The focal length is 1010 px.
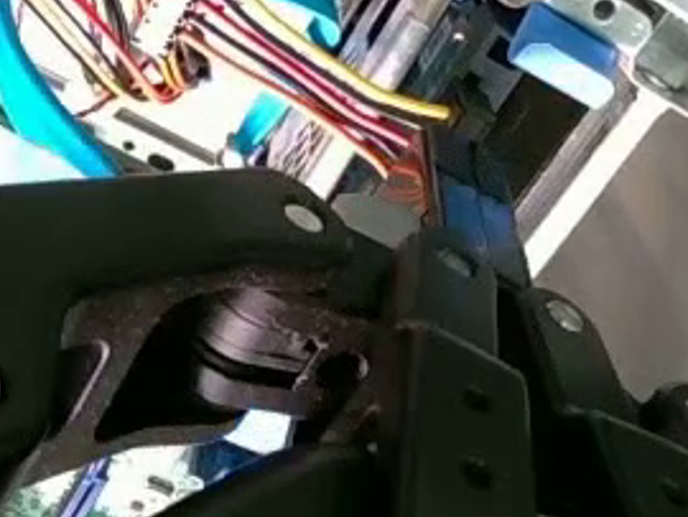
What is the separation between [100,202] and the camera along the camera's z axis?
98 millimetres

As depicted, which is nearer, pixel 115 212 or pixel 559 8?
pixel 115 212

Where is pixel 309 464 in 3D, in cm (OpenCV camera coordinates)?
(-0.3, 1.8, 8.7)

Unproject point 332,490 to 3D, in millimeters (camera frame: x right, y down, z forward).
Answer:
(-1, 20, 86)

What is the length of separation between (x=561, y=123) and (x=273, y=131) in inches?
3.93

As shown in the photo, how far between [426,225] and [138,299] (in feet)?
0.180

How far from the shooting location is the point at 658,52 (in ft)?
0.522

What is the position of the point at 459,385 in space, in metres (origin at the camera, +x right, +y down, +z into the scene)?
(0.011, 0.012, 0.094)

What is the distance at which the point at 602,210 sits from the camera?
0.975 feet

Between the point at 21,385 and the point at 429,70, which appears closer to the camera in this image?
the point at 21,385

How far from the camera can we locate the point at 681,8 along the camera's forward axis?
0.462 ft

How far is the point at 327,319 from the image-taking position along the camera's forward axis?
0.112m

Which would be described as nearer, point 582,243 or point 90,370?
point 90,370

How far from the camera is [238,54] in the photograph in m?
0.156

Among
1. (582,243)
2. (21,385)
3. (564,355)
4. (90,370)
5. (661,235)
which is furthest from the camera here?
(582,243)

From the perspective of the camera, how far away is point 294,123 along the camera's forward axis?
0.761 feet

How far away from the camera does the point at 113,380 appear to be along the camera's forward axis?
99 millimetres

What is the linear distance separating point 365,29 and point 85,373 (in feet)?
0.430

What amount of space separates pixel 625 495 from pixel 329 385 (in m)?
0.037

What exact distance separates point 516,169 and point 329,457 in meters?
0.092

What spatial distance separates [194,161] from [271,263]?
0.744 ft

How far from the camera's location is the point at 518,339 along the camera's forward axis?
0.123m

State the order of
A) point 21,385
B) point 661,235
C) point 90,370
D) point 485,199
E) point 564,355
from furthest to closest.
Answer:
point 661,235
point 485,199
point 564,355
point 90,370
point 21,385
